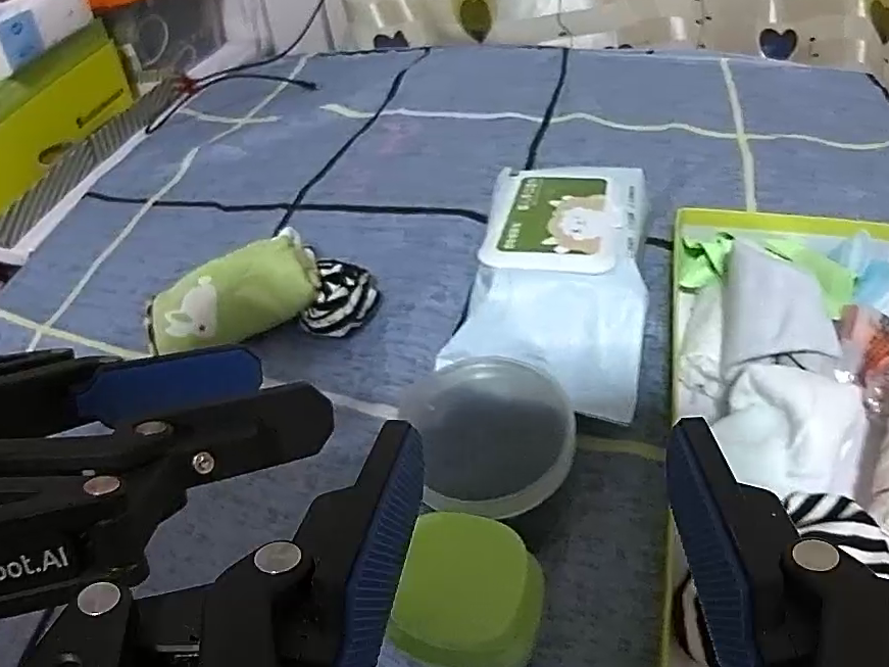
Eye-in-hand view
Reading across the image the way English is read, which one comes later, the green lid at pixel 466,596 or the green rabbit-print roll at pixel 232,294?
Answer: the green lid
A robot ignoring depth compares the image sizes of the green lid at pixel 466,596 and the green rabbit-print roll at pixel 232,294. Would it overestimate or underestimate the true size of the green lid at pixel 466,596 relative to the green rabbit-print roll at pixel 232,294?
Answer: overestimate
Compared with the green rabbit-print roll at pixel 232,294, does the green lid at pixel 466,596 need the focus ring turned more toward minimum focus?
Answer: yes
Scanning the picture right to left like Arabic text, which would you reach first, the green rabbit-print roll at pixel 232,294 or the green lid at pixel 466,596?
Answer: the green lid
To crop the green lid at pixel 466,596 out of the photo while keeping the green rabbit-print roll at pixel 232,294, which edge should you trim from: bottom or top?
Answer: bottom
